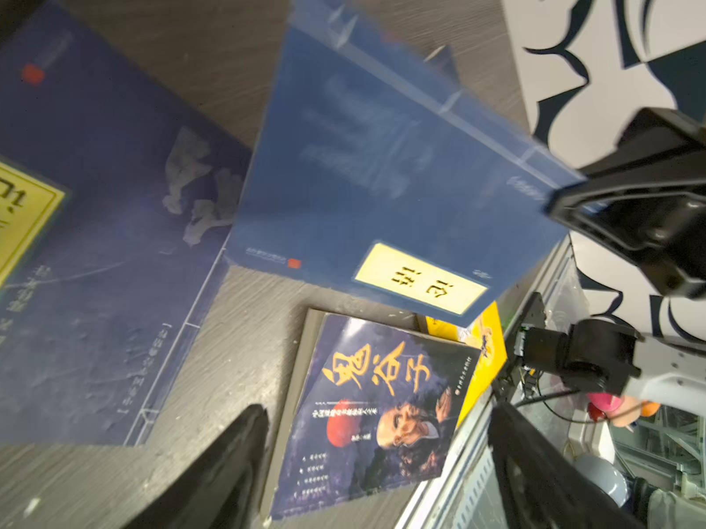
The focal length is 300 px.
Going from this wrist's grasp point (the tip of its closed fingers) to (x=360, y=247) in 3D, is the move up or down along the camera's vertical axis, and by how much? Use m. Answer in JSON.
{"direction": "up", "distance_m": 0.057}

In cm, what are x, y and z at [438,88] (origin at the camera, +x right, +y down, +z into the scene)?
(3.6, -6.9, 11.9)

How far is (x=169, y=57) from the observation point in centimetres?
19.5

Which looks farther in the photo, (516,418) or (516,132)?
(516,132)

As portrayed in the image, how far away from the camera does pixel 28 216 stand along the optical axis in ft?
0.49

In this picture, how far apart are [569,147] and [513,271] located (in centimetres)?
51.4

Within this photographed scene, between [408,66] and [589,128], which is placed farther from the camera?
[589,128]

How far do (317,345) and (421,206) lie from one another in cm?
13.4

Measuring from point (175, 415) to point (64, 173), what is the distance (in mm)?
143

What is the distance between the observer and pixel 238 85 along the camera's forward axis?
0.718ft

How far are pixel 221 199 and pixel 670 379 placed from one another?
0.50 metres

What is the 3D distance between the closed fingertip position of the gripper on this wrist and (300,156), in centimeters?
10.8

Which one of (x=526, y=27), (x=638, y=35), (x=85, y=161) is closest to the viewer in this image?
(x=85, y=161)

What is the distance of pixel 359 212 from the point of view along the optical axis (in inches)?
6.30

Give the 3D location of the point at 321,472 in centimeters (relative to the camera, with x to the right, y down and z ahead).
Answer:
(-2.4, 15.8, 25.1)

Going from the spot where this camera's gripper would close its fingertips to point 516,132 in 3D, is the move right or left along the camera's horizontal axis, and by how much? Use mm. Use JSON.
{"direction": "right", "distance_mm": 70}

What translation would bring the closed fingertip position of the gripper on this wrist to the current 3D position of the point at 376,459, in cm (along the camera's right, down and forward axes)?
(1.6, 12.3, 18.8)

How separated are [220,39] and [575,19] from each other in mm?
561

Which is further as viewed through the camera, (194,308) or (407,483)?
(407,483)

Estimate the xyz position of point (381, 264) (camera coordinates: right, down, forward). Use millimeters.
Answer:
(19, 0, 187)

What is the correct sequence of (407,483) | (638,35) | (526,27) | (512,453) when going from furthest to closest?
1. (526,27)
2. (638,35)
3. (407,483)
4. (512,453)

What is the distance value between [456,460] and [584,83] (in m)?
0.60

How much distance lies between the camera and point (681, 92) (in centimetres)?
39.9

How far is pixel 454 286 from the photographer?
206 mm

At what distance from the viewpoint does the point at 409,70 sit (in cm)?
11.5

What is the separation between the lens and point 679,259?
15.7 cm

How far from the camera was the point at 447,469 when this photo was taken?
37.0 cm
